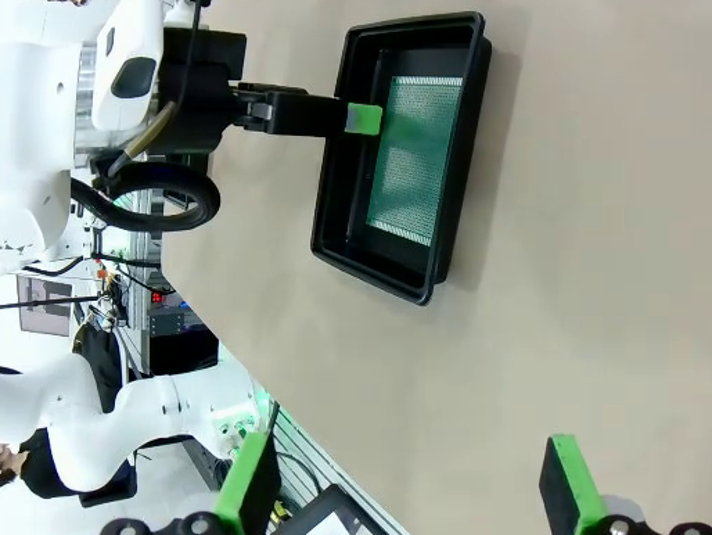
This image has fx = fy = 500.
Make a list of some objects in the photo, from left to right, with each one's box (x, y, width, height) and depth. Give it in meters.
framed picture: [17, 276, 56, 61]; 2.407 m
black plastic tray: [312, 12, 180, 293]; 0.315 m

